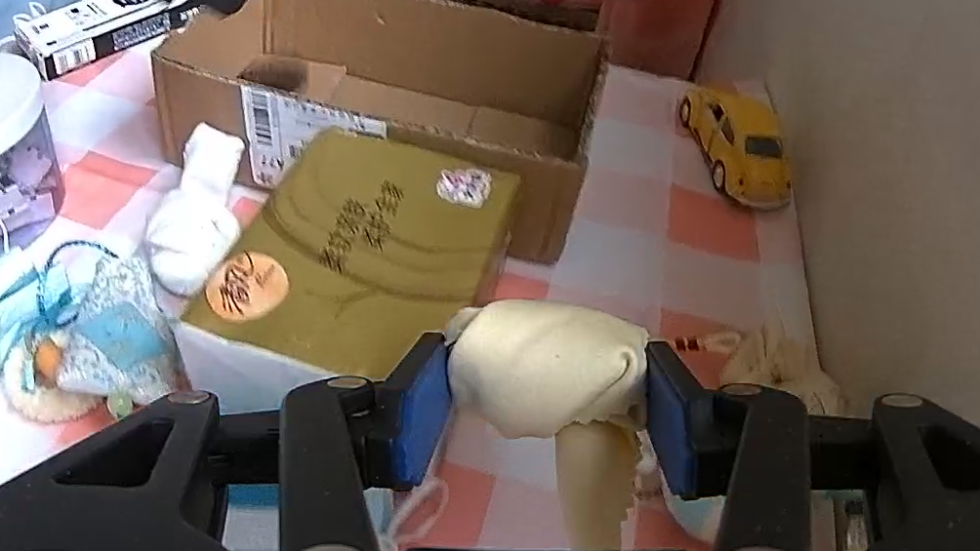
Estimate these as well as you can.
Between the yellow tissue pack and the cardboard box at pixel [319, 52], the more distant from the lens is the cardboard box.
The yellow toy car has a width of 5.2 centimetres.
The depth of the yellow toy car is 43.4 centimetres.
